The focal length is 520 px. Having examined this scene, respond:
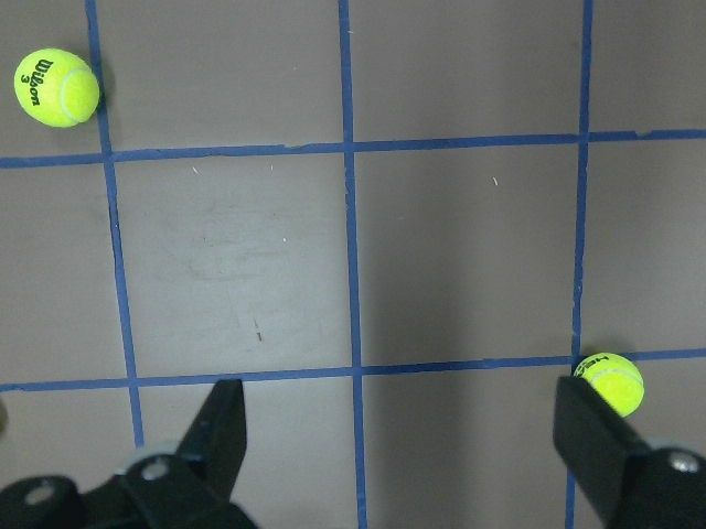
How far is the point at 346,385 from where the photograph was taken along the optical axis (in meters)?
0.56

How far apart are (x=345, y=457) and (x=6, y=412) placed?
0.37 m

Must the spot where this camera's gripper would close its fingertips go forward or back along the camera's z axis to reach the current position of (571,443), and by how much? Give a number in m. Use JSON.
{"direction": "back", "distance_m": 0.027}

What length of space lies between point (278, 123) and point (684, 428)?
561 millimetres

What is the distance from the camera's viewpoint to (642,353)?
0.57 meters

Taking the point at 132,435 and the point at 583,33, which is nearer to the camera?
the point at 583,33

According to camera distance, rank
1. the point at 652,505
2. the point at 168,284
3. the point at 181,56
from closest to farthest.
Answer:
1. the point at 652,505
2. the point at 181,56
3. the point at 168,284

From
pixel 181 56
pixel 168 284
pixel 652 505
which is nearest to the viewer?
pixel 652 505

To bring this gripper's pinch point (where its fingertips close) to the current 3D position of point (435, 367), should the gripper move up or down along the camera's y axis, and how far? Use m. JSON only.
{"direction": "down", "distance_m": 0.075}

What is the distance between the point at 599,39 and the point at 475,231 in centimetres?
22.6

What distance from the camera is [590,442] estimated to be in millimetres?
121

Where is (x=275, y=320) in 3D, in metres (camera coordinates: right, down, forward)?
(-0.092, 0.061, 0.545)

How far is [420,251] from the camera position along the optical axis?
53.9 centimetres

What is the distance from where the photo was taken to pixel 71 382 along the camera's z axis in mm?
548

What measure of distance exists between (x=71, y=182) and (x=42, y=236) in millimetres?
64

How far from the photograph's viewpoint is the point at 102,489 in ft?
0.34

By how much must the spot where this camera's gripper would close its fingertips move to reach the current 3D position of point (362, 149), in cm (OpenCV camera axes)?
(-1.1, -15.3, 36.0)

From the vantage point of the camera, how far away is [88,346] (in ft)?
1.78

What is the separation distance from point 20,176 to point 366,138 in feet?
1.14

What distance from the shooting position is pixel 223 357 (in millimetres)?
549

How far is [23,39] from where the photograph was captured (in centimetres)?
48.8

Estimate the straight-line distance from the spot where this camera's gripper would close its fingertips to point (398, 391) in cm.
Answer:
41.8

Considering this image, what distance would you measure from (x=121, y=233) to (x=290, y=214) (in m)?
0.17

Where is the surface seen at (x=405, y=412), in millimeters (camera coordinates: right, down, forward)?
(48, 165, 568)

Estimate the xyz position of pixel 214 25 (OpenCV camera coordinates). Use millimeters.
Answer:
(-142, -228, 494)

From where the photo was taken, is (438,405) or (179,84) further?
(438,405)
